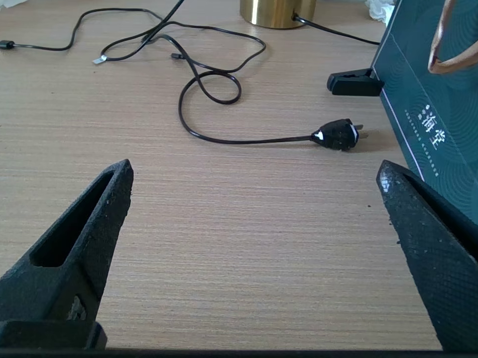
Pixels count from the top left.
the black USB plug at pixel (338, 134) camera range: 34.1 cm
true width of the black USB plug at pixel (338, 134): 3.4 cm
